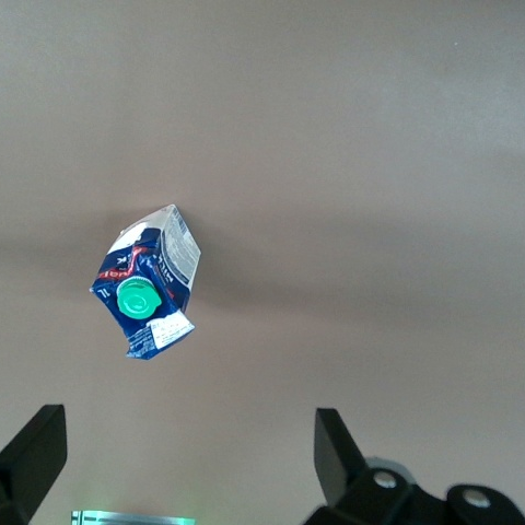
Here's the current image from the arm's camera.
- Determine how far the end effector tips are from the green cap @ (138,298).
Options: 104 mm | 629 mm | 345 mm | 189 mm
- 189 mm
